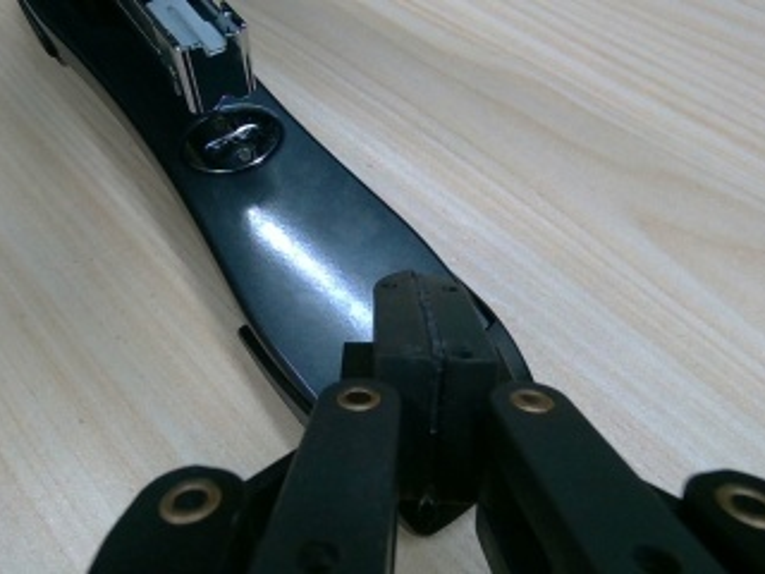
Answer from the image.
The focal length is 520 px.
Question: From this photo, how wide is the round anvil plate? Roughly is fine.
Answer: 1 inch

Question: What's the depth of the metal staple channel in this frame? Roughly is fine.
Answer: 5 inches

